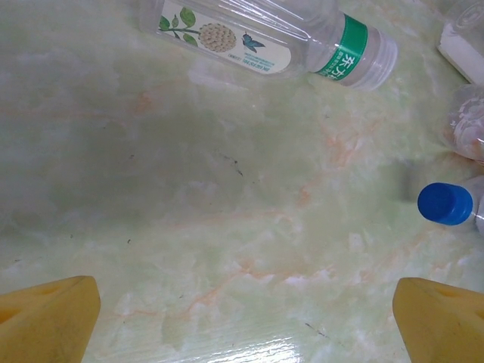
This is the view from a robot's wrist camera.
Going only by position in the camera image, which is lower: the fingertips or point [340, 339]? point [340, 339]
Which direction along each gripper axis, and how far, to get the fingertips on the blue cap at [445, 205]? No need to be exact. 141 millimetres to the right / 44 millimetres down / 108 millimetres forward
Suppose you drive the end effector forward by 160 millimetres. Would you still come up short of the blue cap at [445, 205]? no
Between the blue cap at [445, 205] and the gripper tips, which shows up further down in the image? the gripper tips
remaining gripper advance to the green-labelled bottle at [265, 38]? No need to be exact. approximately 112 millimetres
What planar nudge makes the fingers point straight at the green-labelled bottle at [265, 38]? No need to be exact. 9 millimetres to the right / 61 millimetres up
